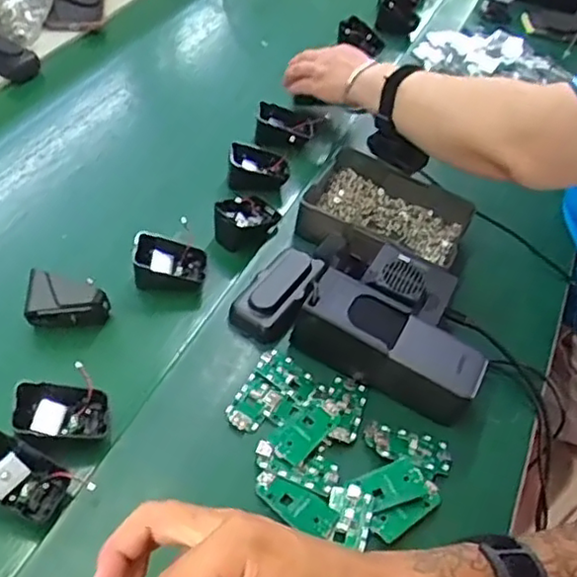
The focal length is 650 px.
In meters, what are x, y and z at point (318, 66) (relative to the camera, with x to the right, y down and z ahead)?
(0.035, -0.259, 0.760)

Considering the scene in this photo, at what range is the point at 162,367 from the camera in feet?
2.00

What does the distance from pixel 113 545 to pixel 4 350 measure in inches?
14.46

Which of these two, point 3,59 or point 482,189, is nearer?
point 482,189

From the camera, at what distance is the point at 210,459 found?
49.1 centimetres

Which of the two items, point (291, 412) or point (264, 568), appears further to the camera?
point (291, 412)

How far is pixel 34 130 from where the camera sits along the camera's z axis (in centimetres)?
74.9

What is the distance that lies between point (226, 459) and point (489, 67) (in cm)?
73.5

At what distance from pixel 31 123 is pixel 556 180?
23.05 inches

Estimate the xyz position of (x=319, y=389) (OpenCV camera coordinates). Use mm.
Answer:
(26, 86, 548)

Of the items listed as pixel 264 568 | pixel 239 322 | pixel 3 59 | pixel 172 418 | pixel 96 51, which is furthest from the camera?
pixel 96 51

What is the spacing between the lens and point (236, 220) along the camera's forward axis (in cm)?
64.9

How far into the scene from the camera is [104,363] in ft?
1.94

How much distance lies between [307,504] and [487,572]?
0.522ft

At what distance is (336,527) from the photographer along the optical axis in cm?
47.2

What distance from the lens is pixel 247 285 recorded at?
595 mm

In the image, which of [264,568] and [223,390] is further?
[223,390]

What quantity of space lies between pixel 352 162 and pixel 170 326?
0.927ft

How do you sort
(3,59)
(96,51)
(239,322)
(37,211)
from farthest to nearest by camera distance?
(96,51) → (3,59) → (37,211) → (239,322)

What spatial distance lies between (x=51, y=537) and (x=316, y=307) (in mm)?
260

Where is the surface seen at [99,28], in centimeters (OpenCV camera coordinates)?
(-26.7, -36.7, 91.1)

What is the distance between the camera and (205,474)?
0.48 metres

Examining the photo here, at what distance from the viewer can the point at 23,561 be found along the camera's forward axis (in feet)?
1.41
